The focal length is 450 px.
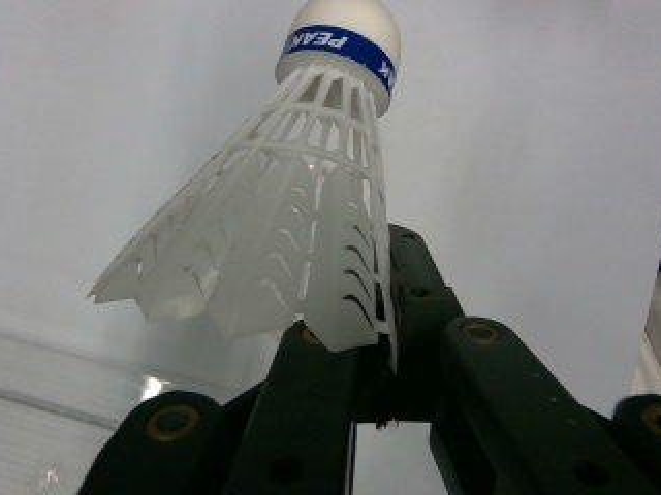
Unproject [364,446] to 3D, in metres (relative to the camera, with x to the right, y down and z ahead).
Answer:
(0.019, 0.114, 0.255)

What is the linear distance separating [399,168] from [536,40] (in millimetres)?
109

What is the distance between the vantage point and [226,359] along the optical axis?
0.857ft

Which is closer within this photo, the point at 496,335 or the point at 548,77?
the point at 496,335

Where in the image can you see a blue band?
(337, 48)

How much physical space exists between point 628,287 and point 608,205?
4.8cm

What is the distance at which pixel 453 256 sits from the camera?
25.7 cm

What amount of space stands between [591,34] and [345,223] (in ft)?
0.852

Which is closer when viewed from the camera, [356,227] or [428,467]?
[356,227]

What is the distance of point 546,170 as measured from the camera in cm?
25.6

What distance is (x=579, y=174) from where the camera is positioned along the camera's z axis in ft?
0.837

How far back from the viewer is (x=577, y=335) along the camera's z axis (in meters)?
0.252

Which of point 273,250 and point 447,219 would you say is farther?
point 447,219

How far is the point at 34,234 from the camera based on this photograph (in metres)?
0.270

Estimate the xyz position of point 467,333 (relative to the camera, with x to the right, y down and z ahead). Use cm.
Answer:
(2.3, 1.4, 7.4)

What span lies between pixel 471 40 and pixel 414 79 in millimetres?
41

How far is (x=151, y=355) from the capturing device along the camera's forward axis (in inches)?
10.37

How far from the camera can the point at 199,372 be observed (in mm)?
262
